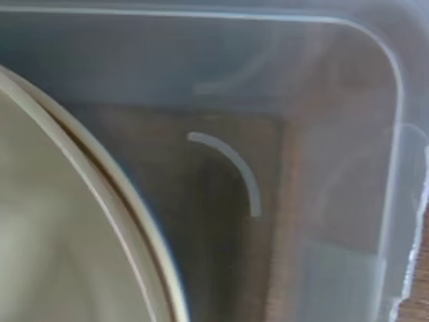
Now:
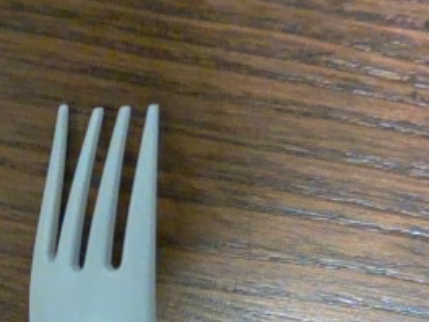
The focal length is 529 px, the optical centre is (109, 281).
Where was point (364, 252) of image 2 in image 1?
out of view
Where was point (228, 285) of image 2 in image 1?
out of view
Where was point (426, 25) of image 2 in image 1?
out of view
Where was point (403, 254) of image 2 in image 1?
out of view
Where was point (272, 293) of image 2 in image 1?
out of view
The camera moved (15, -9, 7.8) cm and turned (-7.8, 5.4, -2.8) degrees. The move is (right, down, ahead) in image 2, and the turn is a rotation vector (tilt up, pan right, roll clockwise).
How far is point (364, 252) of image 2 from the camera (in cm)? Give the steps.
Match in image 1: out of view, so can't triangulate
Estimated depth ≈ 8.7 cm
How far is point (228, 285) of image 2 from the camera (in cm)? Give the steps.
Match in image 1: out of view, so can't triangulate
Estimated depth ≈ 9.1 cm
